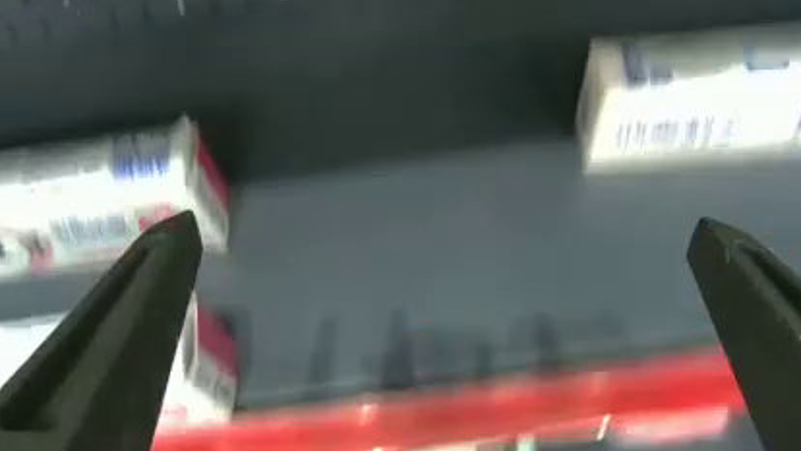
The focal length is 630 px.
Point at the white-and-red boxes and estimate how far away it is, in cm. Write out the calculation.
Location: (28, 215)
Opposite edges: (16, 150), (33, 272)
Apparent span = sqrt((33 - 16)**2 + (272 - 150)**2) = 123 px
True span ~ 7.4 cm
Distance = focal length * true span / apparent span = 630 * 7.4 / 123 = 37.9 cm
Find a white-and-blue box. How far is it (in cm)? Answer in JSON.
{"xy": [800, 91], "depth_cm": 31.6}
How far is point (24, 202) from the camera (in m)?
0.34
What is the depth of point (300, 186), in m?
0.39
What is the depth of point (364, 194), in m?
0.38
